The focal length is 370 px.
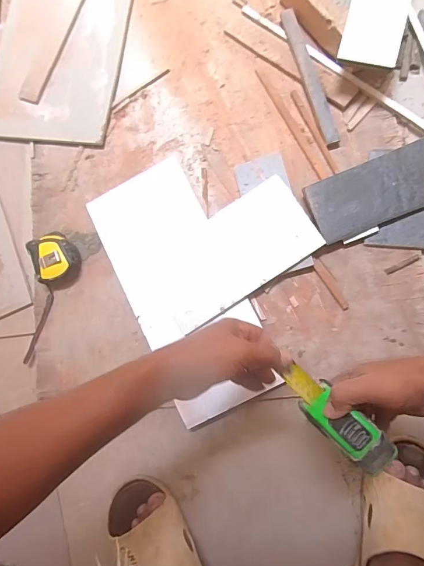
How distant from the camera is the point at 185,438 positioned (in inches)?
21.93

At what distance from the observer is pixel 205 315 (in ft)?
1.827

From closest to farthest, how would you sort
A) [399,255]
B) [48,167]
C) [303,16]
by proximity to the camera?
[399,255]
[303,16]
[48,167]

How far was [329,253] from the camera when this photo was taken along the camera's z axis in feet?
1.868

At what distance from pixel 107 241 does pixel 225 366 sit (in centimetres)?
36.0

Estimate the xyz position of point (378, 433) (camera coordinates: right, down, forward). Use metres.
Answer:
(0.161, 0.146, 0.349)

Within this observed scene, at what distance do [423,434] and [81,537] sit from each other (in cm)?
52.9

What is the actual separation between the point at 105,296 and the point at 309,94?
1.501 feet

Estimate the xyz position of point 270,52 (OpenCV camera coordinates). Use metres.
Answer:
(0.096, -0.376, 0.623)

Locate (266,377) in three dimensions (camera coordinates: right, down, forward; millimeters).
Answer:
(61, 104, 405)

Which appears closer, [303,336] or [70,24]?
[303,336]

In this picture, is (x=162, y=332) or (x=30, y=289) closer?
(x=162, y=332)

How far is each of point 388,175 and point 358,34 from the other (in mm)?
202

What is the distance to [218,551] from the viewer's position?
520 mm

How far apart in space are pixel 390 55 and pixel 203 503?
27.40 inches

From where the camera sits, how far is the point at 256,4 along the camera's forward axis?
64.8 centimetres

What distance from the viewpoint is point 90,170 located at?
0.656 metres

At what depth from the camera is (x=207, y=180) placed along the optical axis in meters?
0.612

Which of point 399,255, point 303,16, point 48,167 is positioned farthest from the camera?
point 48,167

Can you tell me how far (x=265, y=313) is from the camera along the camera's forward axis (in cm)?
56.4

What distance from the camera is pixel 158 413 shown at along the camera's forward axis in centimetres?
57.6

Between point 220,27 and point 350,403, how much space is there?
0.638 meters

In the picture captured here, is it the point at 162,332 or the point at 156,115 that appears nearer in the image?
the point at 162,332
